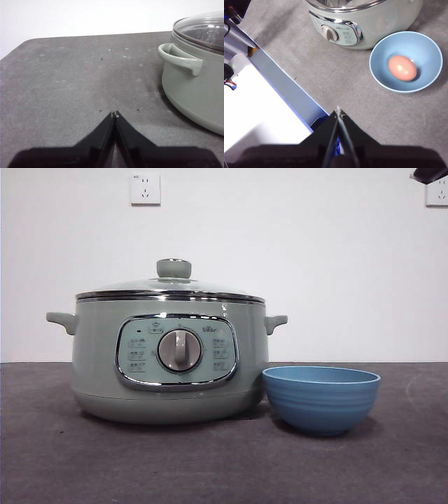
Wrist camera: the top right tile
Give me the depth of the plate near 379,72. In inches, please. approx. 12.6 in
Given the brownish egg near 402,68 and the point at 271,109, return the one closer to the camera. the brownish egg near 402,68
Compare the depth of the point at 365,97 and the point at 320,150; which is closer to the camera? the point at 320,150
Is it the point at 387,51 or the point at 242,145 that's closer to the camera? the point at 387,51
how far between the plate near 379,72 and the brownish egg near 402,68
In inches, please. approx. 1.7 in
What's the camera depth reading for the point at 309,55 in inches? approx. 16.6 in
